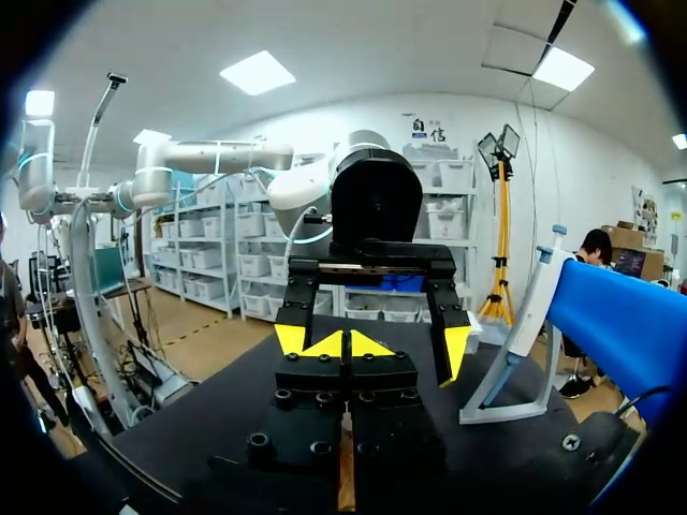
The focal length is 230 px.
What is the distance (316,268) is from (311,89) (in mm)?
2702

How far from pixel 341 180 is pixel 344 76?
2463 millimetres

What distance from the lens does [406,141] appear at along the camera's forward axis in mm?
2169

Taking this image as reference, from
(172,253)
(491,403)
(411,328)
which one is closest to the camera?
(491,403)

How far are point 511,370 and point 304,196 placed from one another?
1.148 feet

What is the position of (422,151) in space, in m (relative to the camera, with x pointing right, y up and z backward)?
(0.780, 1.036, -2.132)

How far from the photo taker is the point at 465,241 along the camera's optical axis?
163.3cm

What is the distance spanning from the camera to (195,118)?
227.5cm

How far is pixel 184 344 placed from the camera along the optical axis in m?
1.60

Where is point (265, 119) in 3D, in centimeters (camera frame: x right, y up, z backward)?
(-115.5, 183.7, -264.8)

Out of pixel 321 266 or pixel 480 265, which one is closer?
pixel 321 266

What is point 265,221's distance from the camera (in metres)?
2.15

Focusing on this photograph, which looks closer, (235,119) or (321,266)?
(321,266)

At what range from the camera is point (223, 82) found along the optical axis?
5.448 feet

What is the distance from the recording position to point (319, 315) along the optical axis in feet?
2.39

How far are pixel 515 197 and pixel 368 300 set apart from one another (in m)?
1.90

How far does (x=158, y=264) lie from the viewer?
3.00 m

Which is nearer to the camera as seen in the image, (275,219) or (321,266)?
(321,266)

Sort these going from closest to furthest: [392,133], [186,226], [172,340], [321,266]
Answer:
[321,266] < [172,340] < [392,133] < [186,226]

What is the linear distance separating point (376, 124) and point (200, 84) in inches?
82.24

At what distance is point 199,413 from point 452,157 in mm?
2564

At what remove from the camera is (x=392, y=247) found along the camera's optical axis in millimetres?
173

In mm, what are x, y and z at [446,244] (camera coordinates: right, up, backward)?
(770, 51, -1667)
